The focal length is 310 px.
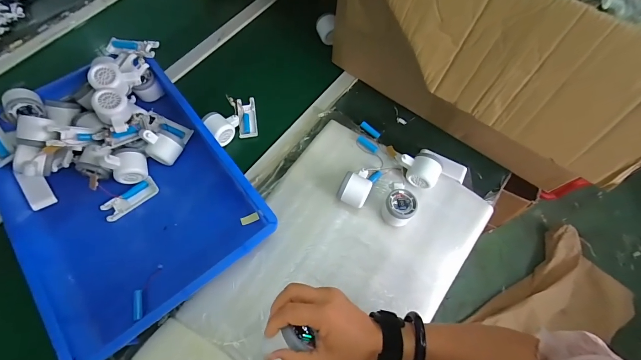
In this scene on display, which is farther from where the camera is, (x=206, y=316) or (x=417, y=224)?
(x=417, y=224)

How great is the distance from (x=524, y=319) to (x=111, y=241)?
4.445ft

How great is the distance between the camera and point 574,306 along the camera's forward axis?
1.150m

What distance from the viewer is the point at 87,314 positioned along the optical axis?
1.672ft

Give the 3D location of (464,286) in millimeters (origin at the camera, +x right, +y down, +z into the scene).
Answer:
(569, 422, 1214)

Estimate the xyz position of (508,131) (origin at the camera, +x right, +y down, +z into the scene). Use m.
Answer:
(0.298, -0.077, 0.487)

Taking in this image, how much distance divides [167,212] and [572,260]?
141.8 centimetres

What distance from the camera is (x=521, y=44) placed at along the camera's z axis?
430 millimetres

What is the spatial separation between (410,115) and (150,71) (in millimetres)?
589

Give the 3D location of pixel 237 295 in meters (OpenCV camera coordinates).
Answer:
(-0.147, 0.205, 0.543)

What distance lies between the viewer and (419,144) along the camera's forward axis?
68.0cm

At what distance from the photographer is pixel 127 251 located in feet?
1.863

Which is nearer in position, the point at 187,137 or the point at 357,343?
the point at 357,343

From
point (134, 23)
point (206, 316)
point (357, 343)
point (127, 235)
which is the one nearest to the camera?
point (357, 343)

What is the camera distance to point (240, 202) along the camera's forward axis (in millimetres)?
604

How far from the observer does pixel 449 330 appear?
0.353 meters

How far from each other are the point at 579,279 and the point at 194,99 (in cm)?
144.3

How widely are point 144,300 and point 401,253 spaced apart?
1.505ft

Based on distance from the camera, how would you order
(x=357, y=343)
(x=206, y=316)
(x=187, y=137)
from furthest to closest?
(x=187, y=137)
(x=206, y=316)
(x=357, y=343)

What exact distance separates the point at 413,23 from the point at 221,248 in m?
0.515

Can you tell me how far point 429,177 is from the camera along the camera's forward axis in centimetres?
59.1

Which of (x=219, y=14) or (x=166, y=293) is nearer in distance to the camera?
(x=166, y=293)

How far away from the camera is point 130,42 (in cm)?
68.2
